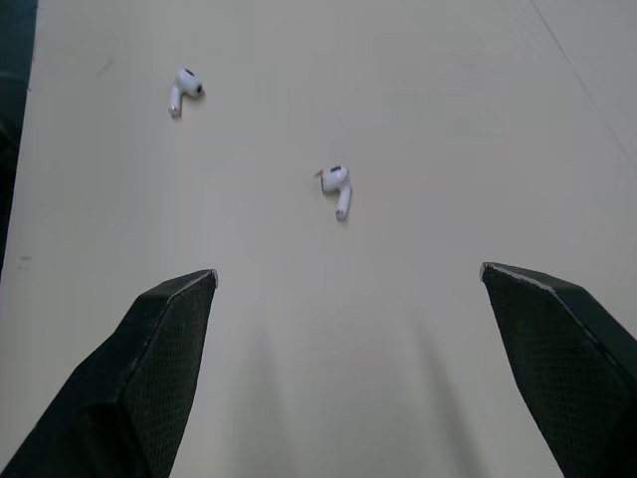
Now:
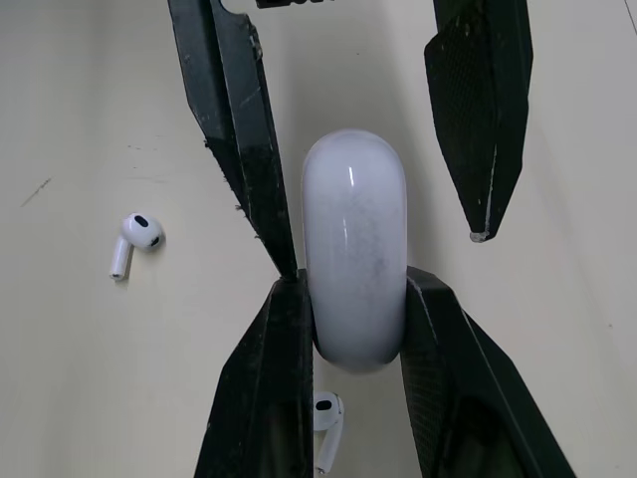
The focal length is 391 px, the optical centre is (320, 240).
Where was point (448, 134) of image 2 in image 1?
on the gripper
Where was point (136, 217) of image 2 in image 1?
[186, 69]
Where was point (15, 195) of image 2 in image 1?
[89, 70]
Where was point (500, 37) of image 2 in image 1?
moved
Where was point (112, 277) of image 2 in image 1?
[170, 111]
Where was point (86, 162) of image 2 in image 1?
[139, 49]
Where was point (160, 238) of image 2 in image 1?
[202, 89]
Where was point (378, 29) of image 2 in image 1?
out of view
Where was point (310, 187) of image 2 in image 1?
out of view
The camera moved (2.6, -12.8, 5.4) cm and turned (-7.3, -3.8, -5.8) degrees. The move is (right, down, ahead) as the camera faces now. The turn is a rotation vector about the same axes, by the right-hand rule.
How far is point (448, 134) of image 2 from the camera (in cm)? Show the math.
Match in image 1: it moves with the camera, so can't triangulate
Depth by eye: about 10.0 cm
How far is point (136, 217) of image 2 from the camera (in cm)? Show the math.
Match in image 1: (186, 69)
Lens distortion: small
With the camera's turn undone = (186, 69) rotated by (7.3, 3.8, 5.8) degrees = (227, -2)
Disparity in y = -2 - 217 = -219 px
Pixels from centre = -2 - 240 = -242 px
Depth = (focal length * move down - pixels from centre * move ahead) / disparity = (391 * (-12.8) - (-242) * 5.4) / (-219) = (-5004.8 - (-1306.8)) / (-219) = -3698 / (-219) = 16.9 cm
